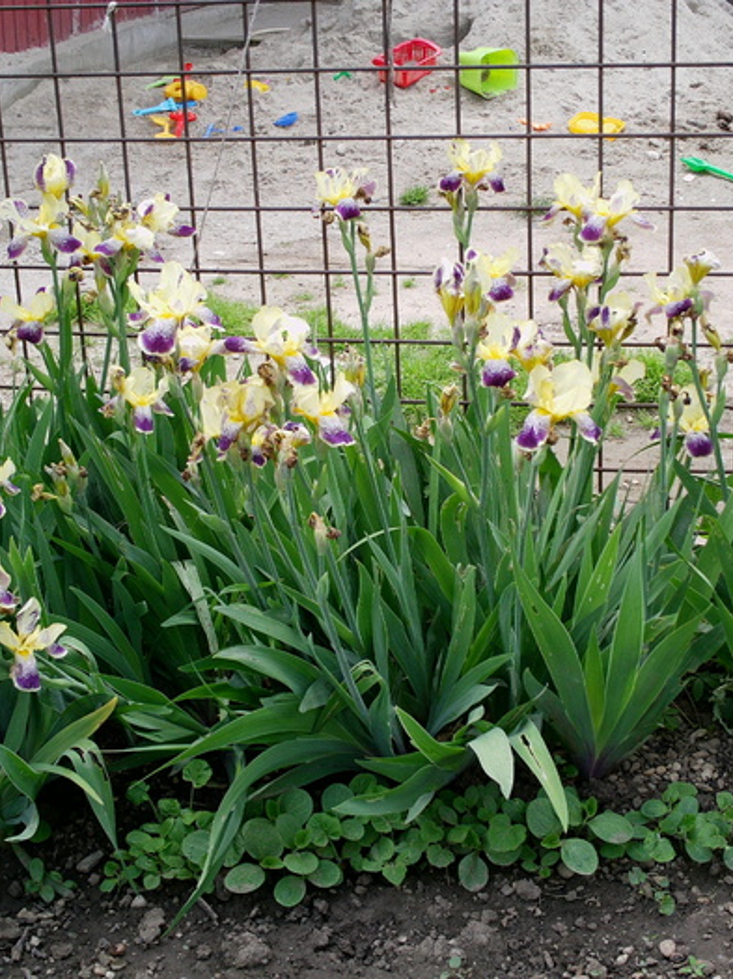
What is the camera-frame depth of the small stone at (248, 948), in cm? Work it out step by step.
Opposite edges: (225, 953), (271, 953)
Real size across the view ≈ 6.8 cm
Apparent size = 271 − 225 = 46 px
Focal length ≈ 1380 px
Depth = focal length × real size ÷ apparent size = 1380 × 6.8 ÷ 46 = 204.0 cm
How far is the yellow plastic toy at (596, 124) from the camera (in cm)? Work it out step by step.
Opposite edges: (568, 122), (625, 127)
Real size across the view ≈ 35.4 cm
Apparent size = √((625 − 568)² + (127 − 122)²) = 57 px
Depth = focal length × real size ÷ apparent size = 1380 × 35.4 ÷ 57 = 857.1 cm
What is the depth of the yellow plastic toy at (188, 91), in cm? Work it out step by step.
Opposite edges: (163, 89), (207, 90)
Real size across the view ≈ 28.7 cm
Apparent size = √((207 − 163)² + (90 − 89)²) = 44 px
Depth = focal length × real size ÷ apparent size = 1380 × 28.7 ÷ 44 = 900.1 cm
